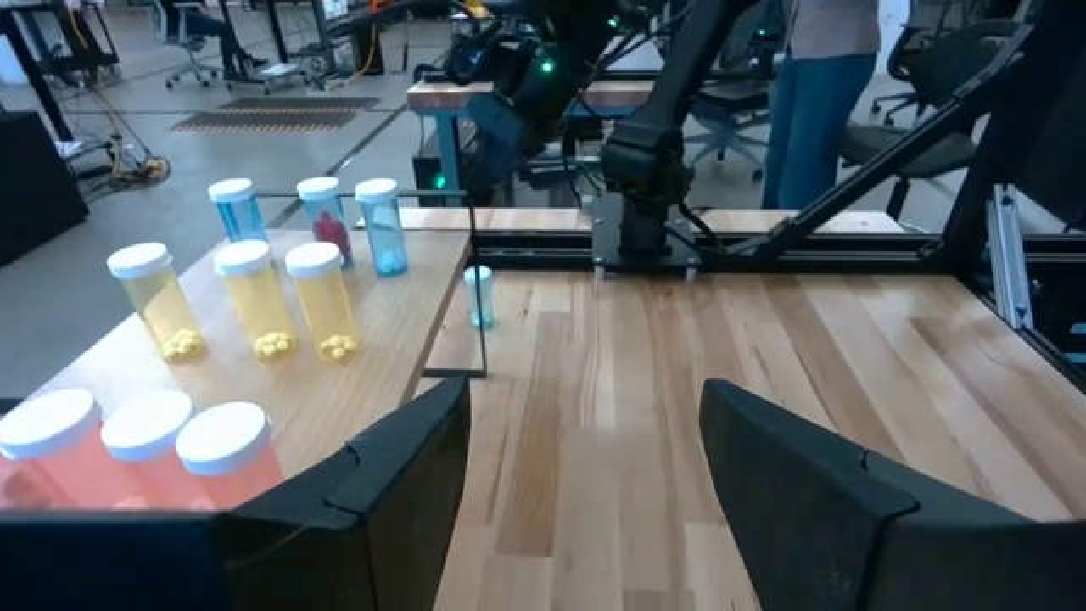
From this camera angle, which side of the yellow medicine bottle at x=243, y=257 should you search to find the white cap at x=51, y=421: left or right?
Left.
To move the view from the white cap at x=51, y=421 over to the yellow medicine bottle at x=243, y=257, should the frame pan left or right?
Right.
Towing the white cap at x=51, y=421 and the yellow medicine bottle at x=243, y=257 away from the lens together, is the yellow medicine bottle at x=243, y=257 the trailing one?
No.
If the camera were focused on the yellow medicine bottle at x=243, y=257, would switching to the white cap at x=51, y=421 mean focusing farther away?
No.
